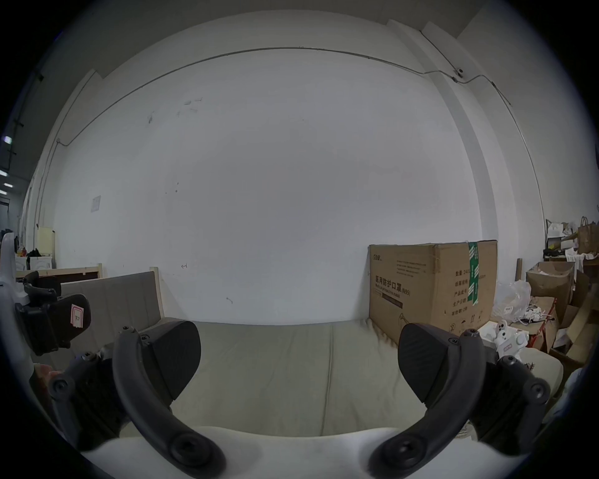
Question: Along the viewing direction, how far away is the spot at pixel (x=252, y=275)?
Answer: 106.7 centimetres.

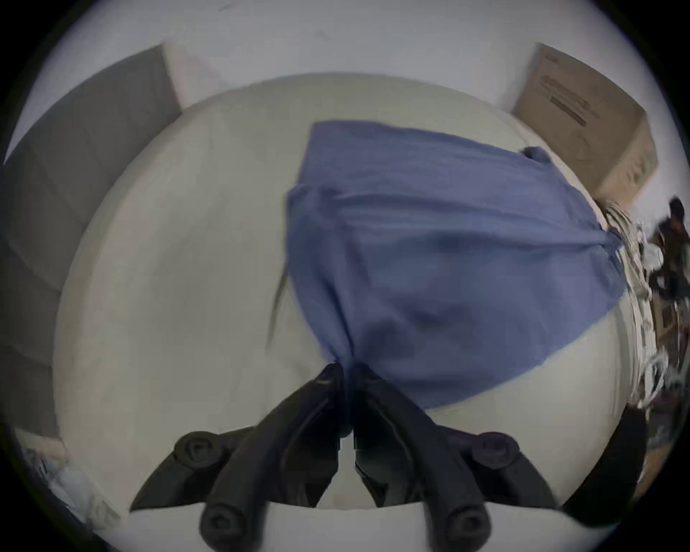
Question: Along the viewing direction, how far away is the spot at pixel (x=262, y=117)?
Answer: 24.9 centimetres.

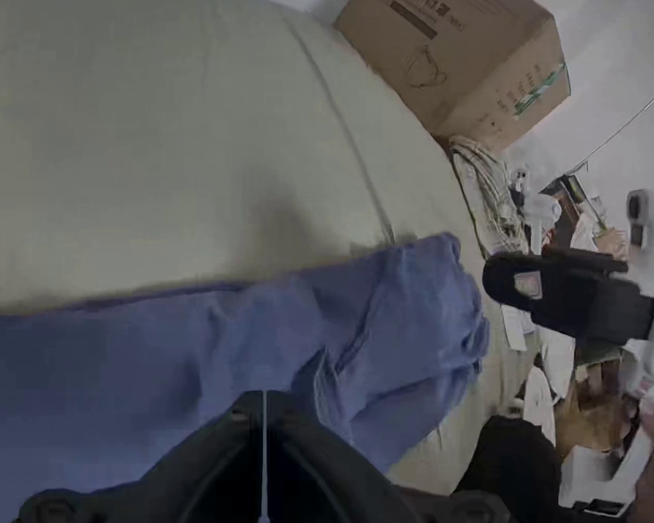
Question: Along the viewing direction, how far away is the spot at pixel (x=203, y=177)?
Answer: 22.2 centimetres.

